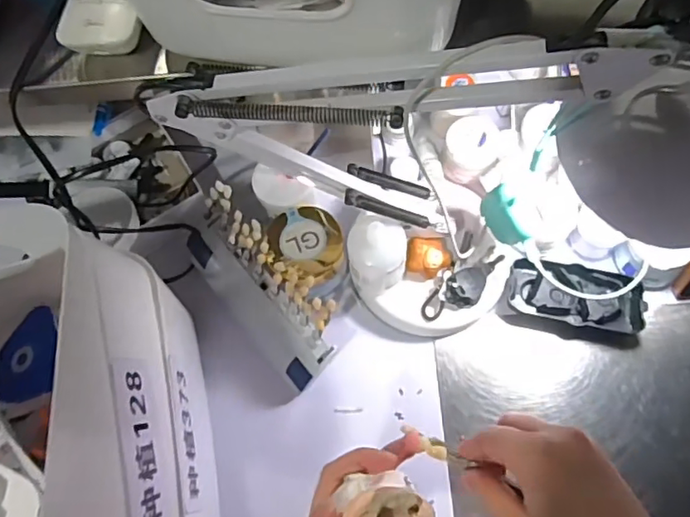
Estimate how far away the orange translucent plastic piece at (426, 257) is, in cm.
48.6
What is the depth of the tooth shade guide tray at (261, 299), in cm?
48.5
